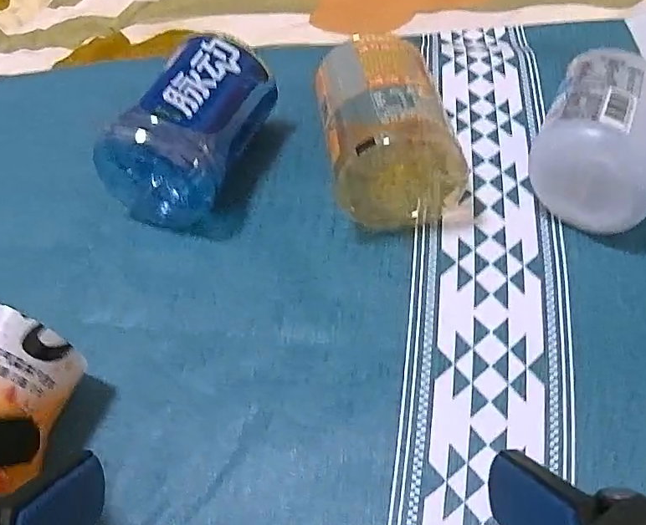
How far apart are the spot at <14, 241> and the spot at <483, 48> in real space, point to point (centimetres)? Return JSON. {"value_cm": 30.7}
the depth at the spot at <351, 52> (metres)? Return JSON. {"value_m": 0.289}
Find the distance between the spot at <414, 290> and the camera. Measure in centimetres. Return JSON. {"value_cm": 27.3}
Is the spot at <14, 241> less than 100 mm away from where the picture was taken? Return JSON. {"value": false}
